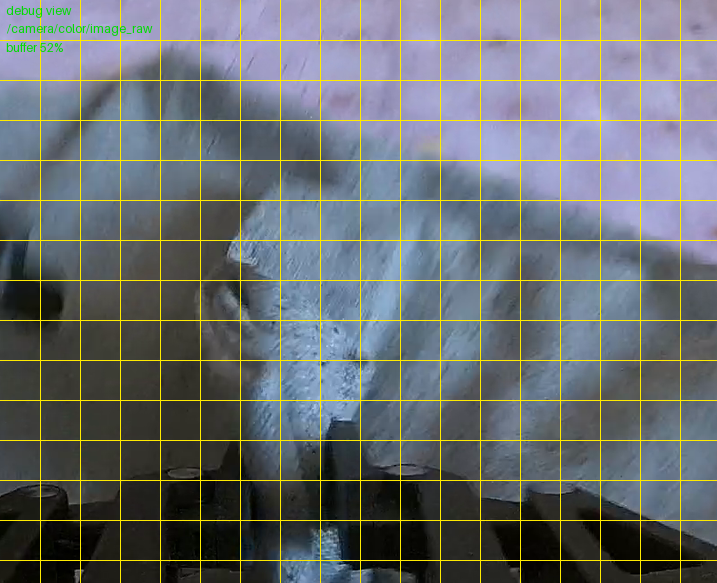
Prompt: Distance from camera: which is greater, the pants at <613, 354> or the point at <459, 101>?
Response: The point at <459, 101> is farther.

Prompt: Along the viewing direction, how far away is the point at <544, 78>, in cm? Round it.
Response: That's 30 centimeters.

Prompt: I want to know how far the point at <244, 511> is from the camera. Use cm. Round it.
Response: 9 centimeters, roughly.

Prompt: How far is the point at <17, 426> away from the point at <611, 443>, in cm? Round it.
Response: Just about 14 centimeters.

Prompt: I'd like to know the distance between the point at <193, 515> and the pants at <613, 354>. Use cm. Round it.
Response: Roughly 12 centimeters in a straight line.

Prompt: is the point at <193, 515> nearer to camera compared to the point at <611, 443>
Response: yes

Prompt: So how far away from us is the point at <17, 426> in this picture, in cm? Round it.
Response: 15 centimeters from the camera.

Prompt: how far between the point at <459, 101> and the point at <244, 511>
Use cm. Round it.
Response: ~22 centimeters

